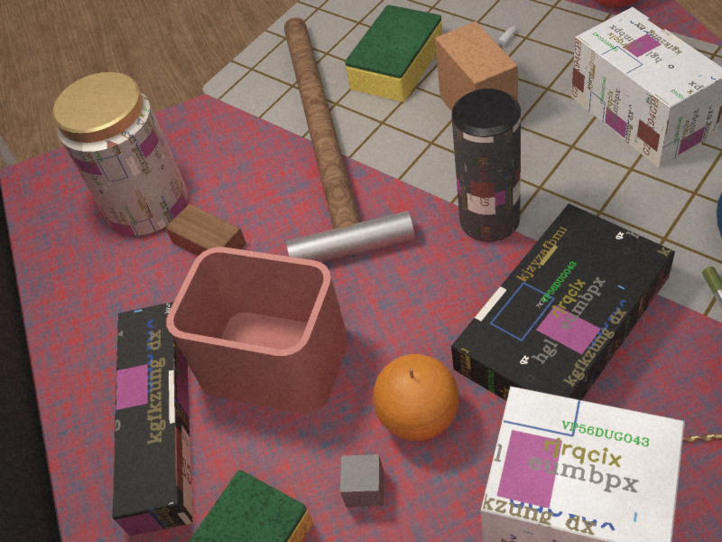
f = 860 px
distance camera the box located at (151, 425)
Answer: Approximately 64.6cm
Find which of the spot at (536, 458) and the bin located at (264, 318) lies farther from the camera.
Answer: The bin located at (264, 318)
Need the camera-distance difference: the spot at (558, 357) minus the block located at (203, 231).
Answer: Approximately -14.2cm
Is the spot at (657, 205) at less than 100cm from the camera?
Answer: Yes
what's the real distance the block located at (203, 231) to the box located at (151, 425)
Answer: Approximately 20.0cm
